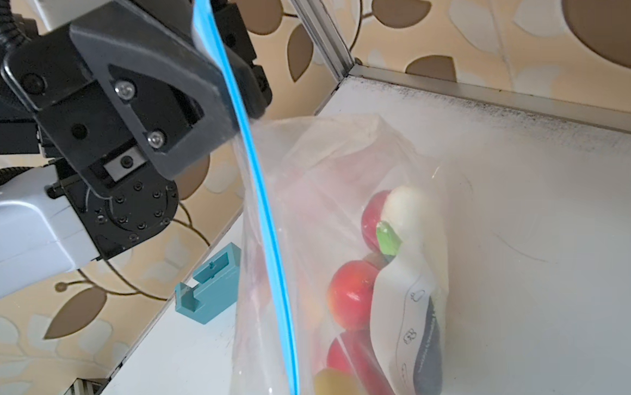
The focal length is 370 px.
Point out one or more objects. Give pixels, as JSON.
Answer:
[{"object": "zipper", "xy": [264, 221]}]

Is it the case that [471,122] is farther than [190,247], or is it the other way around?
[190,247]

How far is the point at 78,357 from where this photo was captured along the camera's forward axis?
0.609m

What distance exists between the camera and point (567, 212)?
362 mm

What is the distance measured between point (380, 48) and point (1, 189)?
545 millimetres

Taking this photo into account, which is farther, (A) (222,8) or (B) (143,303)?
(B) (143,303)

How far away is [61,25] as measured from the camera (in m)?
0.137

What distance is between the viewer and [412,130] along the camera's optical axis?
1.707 feet

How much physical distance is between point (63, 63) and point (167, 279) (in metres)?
0.588

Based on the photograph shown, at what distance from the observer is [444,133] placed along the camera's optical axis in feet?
1.604

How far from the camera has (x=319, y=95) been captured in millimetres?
733

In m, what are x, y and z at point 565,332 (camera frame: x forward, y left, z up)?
(0.312, -0.208, -0.106)

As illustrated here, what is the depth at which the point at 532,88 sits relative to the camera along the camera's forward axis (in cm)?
46.4

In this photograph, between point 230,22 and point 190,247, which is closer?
point 230,22

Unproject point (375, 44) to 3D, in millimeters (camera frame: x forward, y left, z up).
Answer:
(621, -96, 231)

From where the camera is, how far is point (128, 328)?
649mm

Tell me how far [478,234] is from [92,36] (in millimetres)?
375
